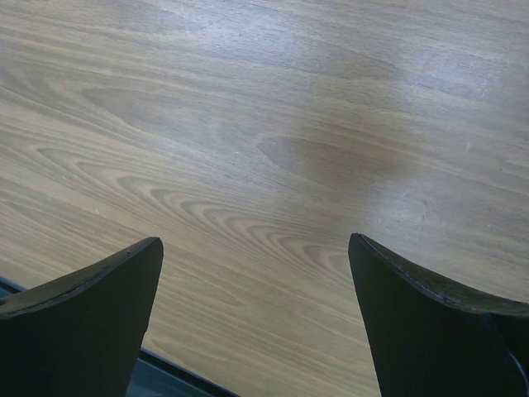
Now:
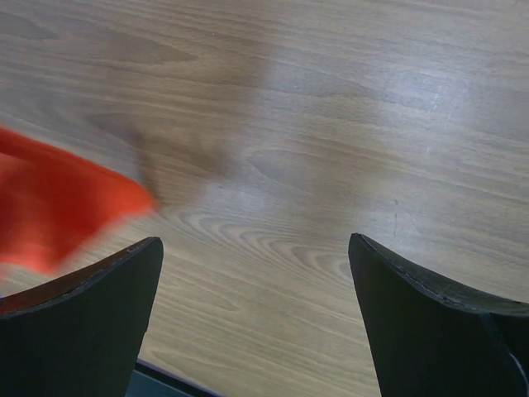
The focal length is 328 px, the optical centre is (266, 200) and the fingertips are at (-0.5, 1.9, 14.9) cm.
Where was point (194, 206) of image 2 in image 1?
[198, 196]
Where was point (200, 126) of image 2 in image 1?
[206, 107]
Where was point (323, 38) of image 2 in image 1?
[354, 7]
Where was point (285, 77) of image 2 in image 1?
[306, 53]
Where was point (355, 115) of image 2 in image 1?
[385, 101]
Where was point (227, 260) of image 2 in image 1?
[233, 254]
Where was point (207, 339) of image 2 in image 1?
[209, 333]
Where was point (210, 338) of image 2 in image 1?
[212, 332]
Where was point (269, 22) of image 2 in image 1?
out of view
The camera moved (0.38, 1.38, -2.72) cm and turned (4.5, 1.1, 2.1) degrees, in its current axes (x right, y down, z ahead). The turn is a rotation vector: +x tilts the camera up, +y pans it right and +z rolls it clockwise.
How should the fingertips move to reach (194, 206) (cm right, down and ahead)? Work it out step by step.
In image 1: (198, 196)
Lens distortion: small
Corrected for the turn = (198, 196) rotated by (-4.5, -1.1, -2.1) degrees = (192, 224)
Disparity in y = 224 - 206 = 18 px
Pixels from centre = 224 - 200 = 24 px
Depth = (focal length · move down - pixels from centre · move ahead) / disparity = (328 · 1.38 - 24 · (-2.72)) / 18 = (452.64 - (-65.28)) / 18 = 517.92 / 18 = 28.8 cm
Right of the camera = (x - centre x) · depth / focal length = (194 - 266) · 28.8 / 328 = -6.3 cm
Down from the camera = (y - centre y) · depth / focal length = (206 - 200) · 28.8 / 328 = 0.5 cm
Offset = (right, down, depth) - fingertips = (-6.3, 0.5, 28.8) - (-0.5, 1.9, 14.9) = (-5.8, -1.4, 13.9) cm
Between the fingers? no
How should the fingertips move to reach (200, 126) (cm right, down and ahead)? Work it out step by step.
In image 1: (206, 107)
Lens distortion: small
Corrected for the turn = (206, 107) rotated by (-4.5, -1.1, -2.1) degrees = (198, 136)
Disparity in y = 136 - 126 = 10 px
Pixels from centre = 136 - 200 = -64 px
Depth = (focal length · move down - pixels from centre · move ahead) / disparity = (328 · 1.38 - (-64) · (-2.72)) / 10 = (452.64 - 174.08) / 10 = 278.56 / 10 = 27.9 cm
Right of the camera = (x - centre x) · depth / focal length = (200 - 266) · 27.9 / 328 = -5.6 cm
Down from the camera = (y - centre y) · depth / focal length = (126 - 200) · 27.9 / 328 = -6.3 cm
Offset = (right, down, depth) - fingertips = (-5.6, -6.3, 27.9) - (-0.5, 1.9, 14.9) = (-5.1, -8.2, 13.0) cm
Between the fingers? no
